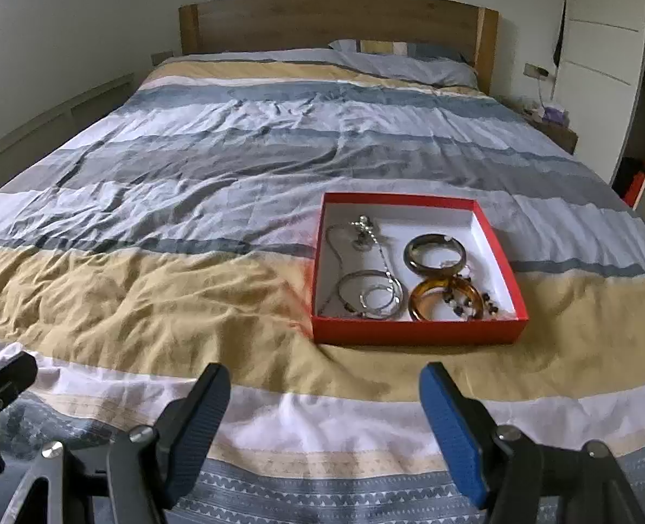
3D distance between the red box at (416, 333) and the nightstand at (554, 127) - 1844 mm
the nightstand at (554, 127) z distance from camera - 1406 mm
depth order the point at (257, 497) vs the red box at (416, 333) - farther - the red box at (416, 333)
the point at (384, 52) z-depth - 1503 mm
